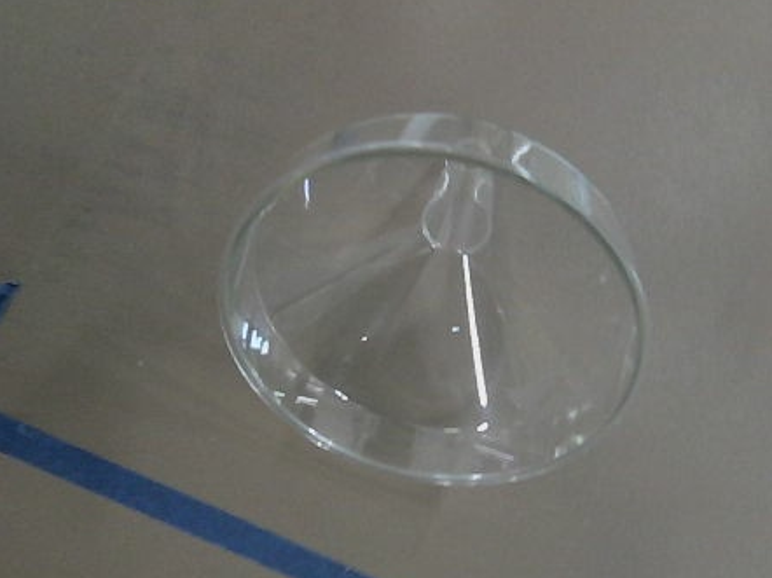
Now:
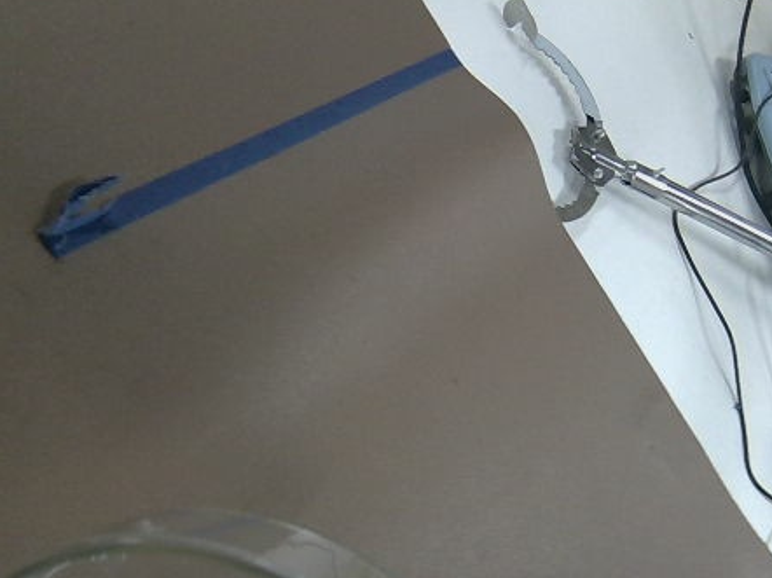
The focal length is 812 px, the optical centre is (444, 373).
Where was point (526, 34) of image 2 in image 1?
out of view
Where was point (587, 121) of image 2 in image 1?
out of view
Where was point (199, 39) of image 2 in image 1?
out of view
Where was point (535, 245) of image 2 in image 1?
out of view
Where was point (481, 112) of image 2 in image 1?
out of view
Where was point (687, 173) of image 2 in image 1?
out of view
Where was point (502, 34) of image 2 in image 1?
out of view
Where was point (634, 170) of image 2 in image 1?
out of view
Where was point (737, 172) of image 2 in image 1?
out of view
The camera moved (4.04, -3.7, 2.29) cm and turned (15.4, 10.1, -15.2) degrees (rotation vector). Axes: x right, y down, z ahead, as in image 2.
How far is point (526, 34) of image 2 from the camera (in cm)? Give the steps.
Match in image 1: out of view, so can't triangulate
Depth by eye ≈ 59.1 cm
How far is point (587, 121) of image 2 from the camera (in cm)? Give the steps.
Match in image 1: out of view, so can't triangulate
Depth by eye ≈ 60.4 cm
